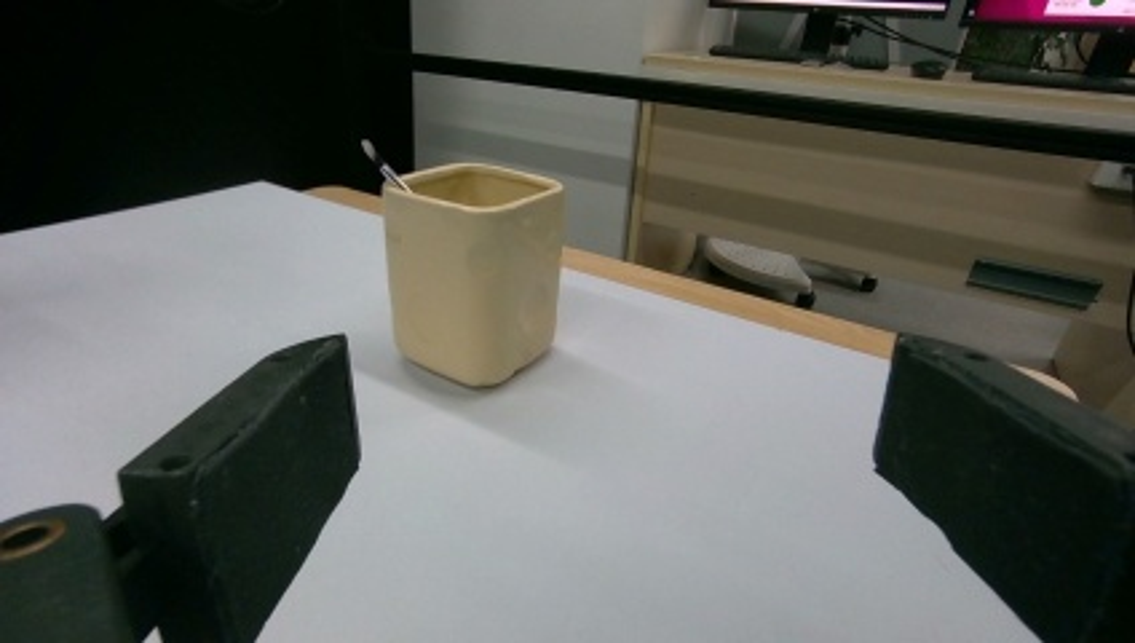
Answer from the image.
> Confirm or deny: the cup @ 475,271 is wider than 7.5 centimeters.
yes
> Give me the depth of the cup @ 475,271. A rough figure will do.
29 centimeters
